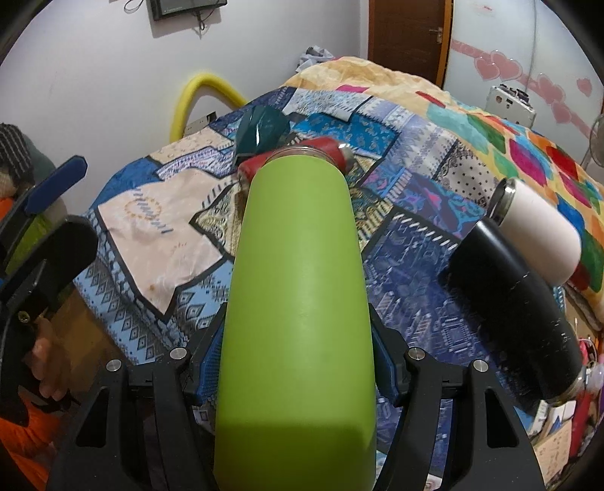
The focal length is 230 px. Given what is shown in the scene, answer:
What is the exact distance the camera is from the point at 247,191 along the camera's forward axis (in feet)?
0.744

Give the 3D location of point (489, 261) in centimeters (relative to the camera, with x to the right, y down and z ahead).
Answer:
(15.6, 0.9, 13.8)

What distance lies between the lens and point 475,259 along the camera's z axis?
149mm

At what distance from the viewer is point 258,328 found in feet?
0.242

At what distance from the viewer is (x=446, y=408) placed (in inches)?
4.75

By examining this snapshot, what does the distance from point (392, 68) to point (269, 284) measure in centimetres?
291.3

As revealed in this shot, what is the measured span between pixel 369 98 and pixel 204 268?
1.768 ft

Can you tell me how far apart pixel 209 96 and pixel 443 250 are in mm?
1382

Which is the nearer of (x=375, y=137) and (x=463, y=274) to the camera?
(x=463, y=274)

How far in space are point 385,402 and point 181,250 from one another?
0.758 ft

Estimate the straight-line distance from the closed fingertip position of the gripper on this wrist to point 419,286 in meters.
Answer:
0.124

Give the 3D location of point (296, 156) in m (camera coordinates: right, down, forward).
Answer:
(0.001, -0.050, 0.117)

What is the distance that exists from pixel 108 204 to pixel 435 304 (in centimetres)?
39.7

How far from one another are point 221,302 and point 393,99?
1.895 ft

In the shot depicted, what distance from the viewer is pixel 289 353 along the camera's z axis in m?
0.067

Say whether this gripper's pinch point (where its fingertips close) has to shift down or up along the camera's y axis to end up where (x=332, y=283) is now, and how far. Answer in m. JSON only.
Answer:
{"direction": "up", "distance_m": 0.025}

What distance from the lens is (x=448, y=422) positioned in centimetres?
11.3

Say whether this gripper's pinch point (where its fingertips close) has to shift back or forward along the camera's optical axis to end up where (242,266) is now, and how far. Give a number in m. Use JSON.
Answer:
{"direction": "back", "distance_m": 0.036}

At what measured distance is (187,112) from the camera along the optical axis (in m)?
1.004

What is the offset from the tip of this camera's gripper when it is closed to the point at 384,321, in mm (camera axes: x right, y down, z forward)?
(70, 19, 40)

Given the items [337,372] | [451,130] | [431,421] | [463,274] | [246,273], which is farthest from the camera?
[451,130]

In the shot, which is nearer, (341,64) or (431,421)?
(431,421)

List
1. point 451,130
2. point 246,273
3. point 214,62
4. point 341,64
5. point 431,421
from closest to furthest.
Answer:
point 431,421 → point 246,273 → point 451,130 → point 341,64 → point 214,62

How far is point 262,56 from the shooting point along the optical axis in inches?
44.59

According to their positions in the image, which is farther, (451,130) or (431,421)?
(451,130)

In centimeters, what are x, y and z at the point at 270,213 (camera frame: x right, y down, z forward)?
(-1.0, -1.6, 9.9)

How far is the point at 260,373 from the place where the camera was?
0.212 feet
